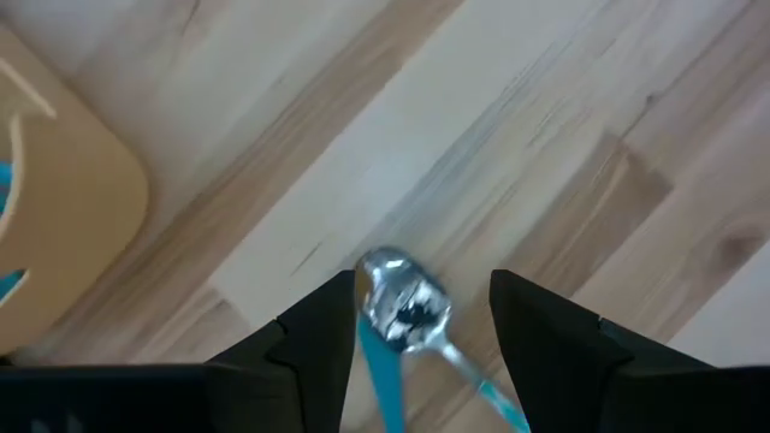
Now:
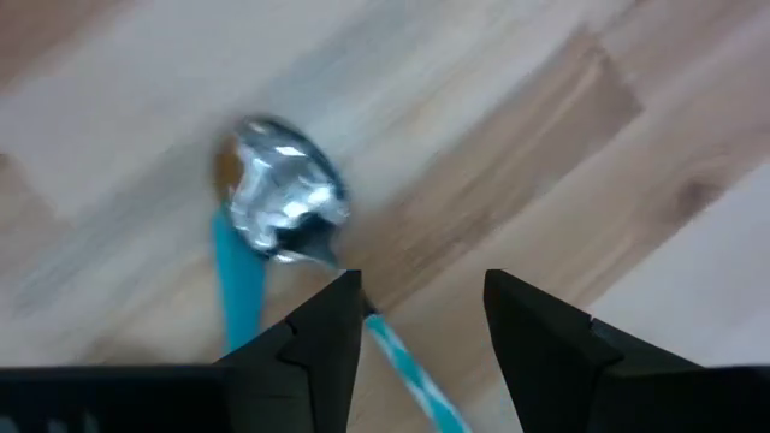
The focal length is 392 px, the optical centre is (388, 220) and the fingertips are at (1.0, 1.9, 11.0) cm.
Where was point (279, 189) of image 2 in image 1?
[394, 294]
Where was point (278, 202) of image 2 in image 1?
[394, 302]
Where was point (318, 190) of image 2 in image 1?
[423, 291]
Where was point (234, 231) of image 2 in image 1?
[372, 329]
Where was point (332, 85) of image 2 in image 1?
[428, 212]
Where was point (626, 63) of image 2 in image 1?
[648, 154]
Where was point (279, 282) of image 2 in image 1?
[410, 365]
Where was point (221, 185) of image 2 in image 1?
[361, 298]
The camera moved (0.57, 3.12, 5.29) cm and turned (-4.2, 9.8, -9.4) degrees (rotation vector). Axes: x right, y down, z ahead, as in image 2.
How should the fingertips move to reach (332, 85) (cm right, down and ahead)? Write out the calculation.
Match in image 1: (428, 212)
Lens distortion: small
Without the rotation = (428, 212) rotated by (4.2, -9.8, 9.4) degrees = (364, 184)
Parallax in y = 184 - 85 = 99 px
Pixels from centre = 184 - 220 = -36 px
Depth = (focal length × move down - pixels from centre × move ahead) / parallax = (392 × 3.12 - (-36) × 5.29) / 99 = (1223.04 - (-190.44)) / 99 = 1413.48 / 99 = 14.3 cm
Right of the camera = (x - centre x) × depth / focal length = (332 - 388) × 14.3 / 392 = -2.0 cm
Down from the camera = (y - centre y) × depth / focal length = (85 - 220) × 14.3 / 392 = -4.9 cm
From the fingertips = (right, down, depth) - fingertips = (-2.0, -4.9, 14.3) - (1.0, 1.9, 11.0) = (-3.0, -6.8, 3.3) cm
If I closed now, would that point be between the fingertips? no
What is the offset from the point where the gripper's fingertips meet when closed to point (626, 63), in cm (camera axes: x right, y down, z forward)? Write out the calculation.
Match in image 1: (648, 154)
Lens distortion: small
Without the rotation = (648, 154) rotated by (4.2, -9.8, 9.4) degrees = (571, 167)
Parallax in y = 167 - 63 = 104 px
Pixels from centre = 167 - 220 = -53 px
Depth = (focal length × move down - pixels from centre × move ahead) / parallax = (392 × 3.12 - (-53) × 5.29) / 104 = (1223.04 - (-280.37)) / 104 = 1503.41 / 104 = 14.5 cm
Right of the camera = (x - centre x) × depth / focal length = (626 - 388) × 14.5 / 392 = 8.8 cm
Down from the camera = (y - centre y) × depth / focal length = (63 - 220) × 14.5 / 392 = -5.8 cm
From the fingertips = (right, down, depth) - fingertips = (8.8, -5.8, 14.5) - (1.0, 1.9, 11.0) = (7.8, -7.7, 3.5) cm
If I closed now, would that point be between the fingertips? no
